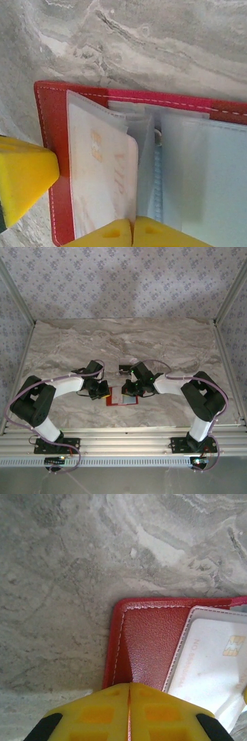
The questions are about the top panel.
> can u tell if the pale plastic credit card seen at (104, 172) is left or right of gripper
left
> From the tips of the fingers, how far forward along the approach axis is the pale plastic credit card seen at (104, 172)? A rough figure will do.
2 cm
